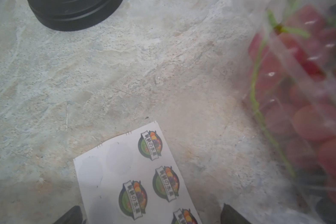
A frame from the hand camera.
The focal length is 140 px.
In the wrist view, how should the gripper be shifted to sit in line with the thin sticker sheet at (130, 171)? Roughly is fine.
Left by 16 mm, then up by 12 mm.
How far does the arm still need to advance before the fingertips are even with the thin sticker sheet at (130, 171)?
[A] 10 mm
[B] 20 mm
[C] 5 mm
[B]
